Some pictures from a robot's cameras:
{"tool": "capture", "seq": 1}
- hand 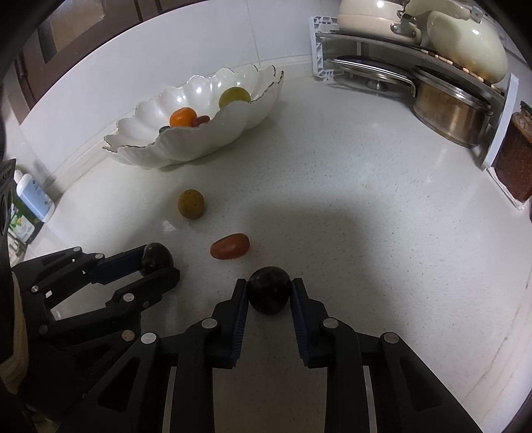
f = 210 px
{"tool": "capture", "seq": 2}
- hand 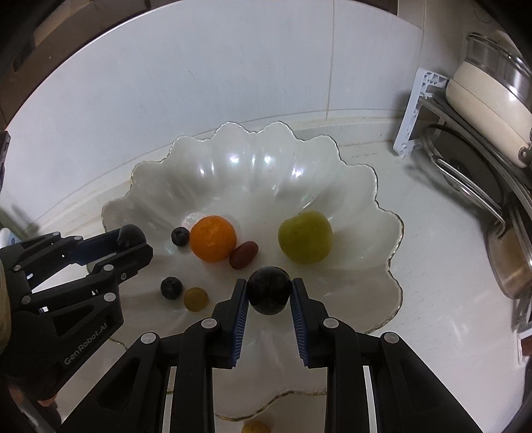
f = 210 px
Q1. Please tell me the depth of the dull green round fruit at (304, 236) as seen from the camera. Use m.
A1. 0.166 m.

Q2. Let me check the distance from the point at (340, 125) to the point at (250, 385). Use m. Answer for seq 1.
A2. 0.301 m.

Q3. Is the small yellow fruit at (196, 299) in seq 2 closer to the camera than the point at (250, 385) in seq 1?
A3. No.

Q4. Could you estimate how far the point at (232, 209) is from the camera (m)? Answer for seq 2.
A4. 0.238 m.

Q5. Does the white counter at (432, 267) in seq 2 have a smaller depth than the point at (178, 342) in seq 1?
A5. No.

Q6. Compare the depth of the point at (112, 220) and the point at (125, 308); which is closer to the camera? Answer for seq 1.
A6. The point at (125, 308).

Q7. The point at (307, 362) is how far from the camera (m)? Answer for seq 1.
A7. 0.063 m.

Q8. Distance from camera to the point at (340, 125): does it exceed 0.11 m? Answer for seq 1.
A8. Yes.

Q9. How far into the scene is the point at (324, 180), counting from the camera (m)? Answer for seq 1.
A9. 0.186 m.

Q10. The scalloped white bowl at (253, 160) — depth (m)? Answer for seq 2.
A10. 0.239 m.

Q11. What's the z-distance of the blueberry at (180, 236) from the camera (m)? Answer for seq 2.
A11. 0.206 m.

